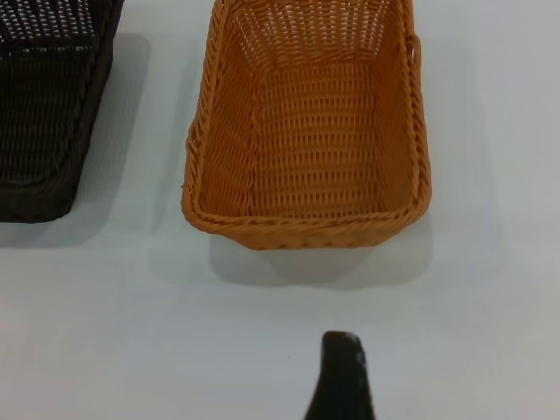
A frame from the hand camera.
Find the black basket. Give the pixel, then the depth in inches. It may not be in the frame, in which case answer "missing".
25,96, 26.5 inches

How far into the scene is point 514,195, counting from the camera, in inches?
21.5 inches

